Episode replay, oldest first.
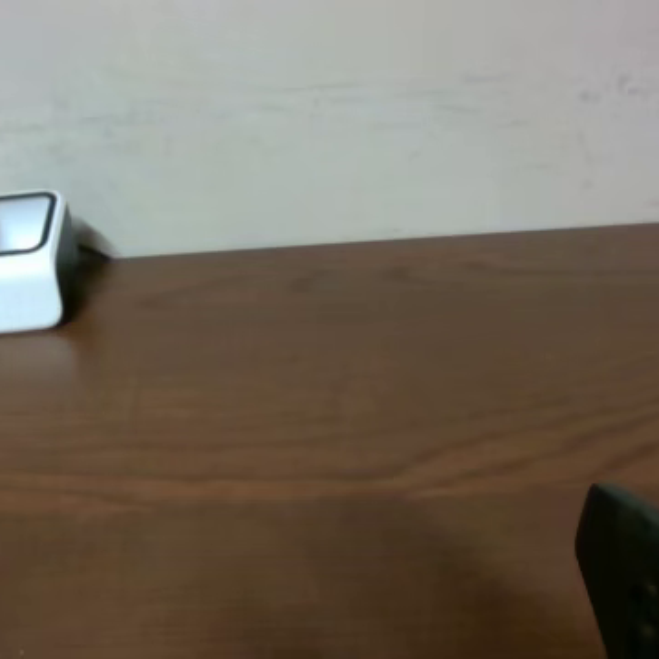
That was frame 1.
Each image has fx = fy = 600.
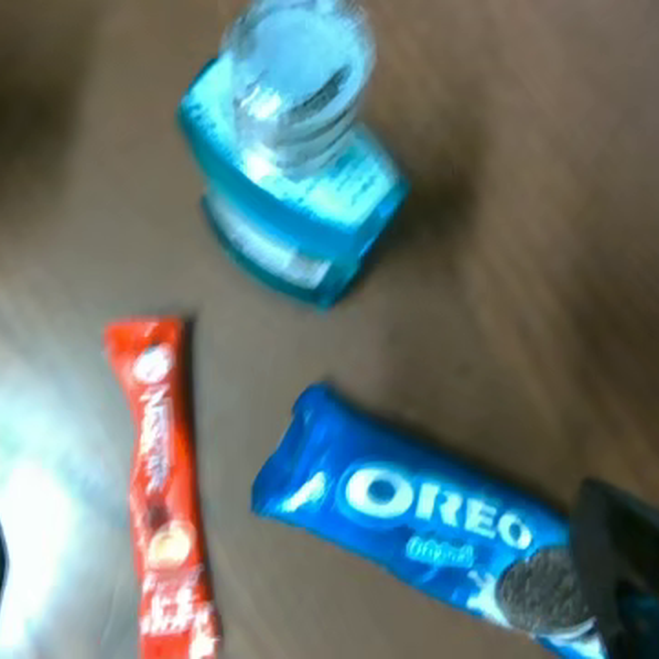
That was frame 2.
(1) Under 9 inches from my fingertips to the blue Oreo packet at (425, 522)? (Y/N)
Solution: Y.
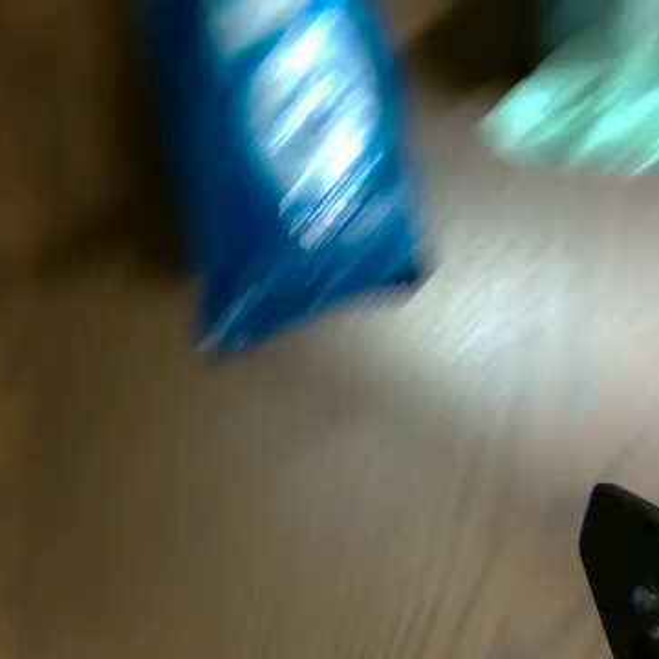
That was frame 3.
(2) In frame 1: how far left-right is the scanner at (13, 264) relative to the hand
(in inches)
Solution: 8.4 inches left.
